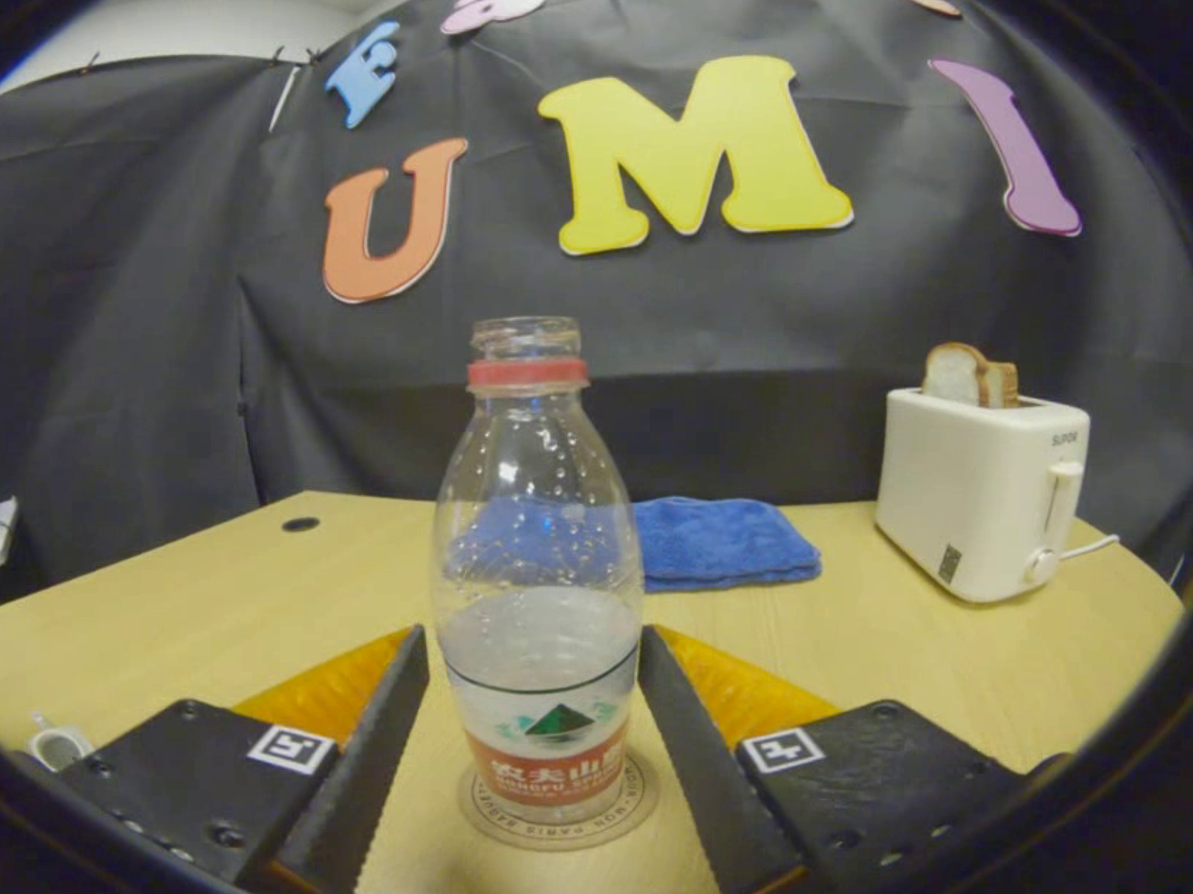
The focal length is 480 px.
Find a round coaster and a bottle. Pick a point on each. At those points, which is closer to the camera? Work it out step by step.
Round coaster: at (627, 812), depth ≈ 14.8 cm
Bottle: at (538, 569), depth ≈ 11.5 cm
Compare the depths: 11.5 < 14.8
Closer to the camera: bottle
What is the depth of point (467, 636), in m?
0.118
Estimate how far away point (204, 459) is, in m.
0.781
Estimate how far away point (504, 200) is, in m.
0.587
